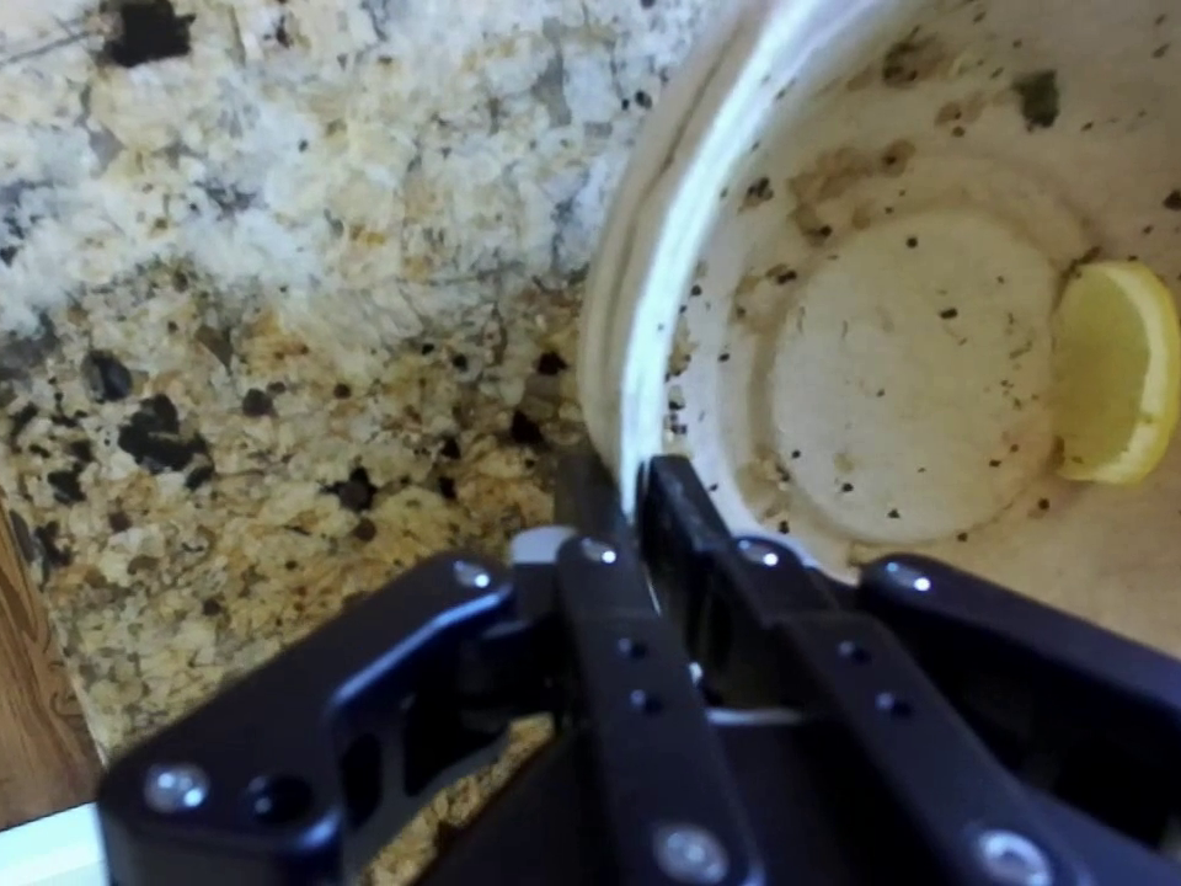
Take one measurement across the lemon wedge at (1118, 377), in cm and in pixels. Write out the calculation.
True size ≈ 5.2 cm
Edge pixels: (1118, 261), (1118, 485)
Apparent size = 485 - 261 = 224 px
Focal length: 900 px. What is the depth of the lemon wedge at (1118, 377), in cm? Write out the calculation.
Depth = focal length * true size / apparent size = 900 * 5.2 / 224 = 20.9 cm
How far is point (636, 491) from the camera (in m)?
0.162
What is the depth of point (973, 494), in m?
0.229
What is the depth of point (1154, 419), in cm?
20.6
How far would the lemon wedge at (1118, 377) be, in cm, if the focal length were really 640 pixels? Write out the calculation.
Depth = focal length * true size / apparent size = 640 * 5.2 / 224 = 14.9 cm
